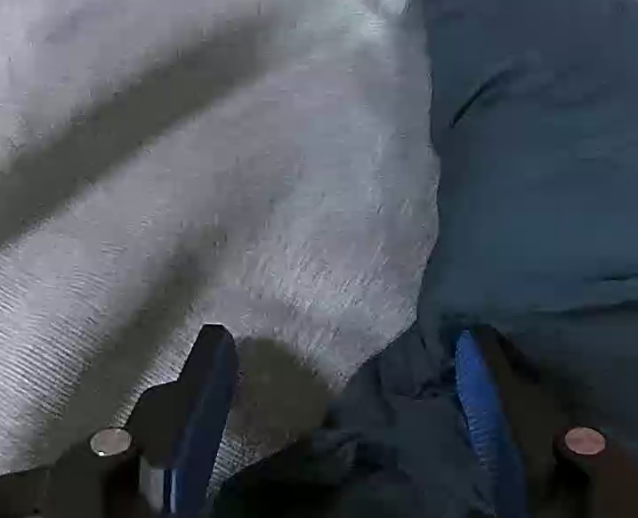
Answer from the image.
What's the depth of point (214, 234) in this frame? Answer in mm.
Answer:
143 mm.
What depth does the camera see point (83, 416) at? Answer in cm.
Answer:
11.9 cm.
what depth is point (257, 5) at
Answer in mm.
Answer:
167 mm.
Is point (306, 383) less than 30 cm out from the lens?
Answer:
Yes.
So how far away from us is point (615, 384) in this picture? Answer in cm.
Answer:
10.7 cm.
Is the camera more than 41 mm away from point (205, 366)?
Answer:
Yes.
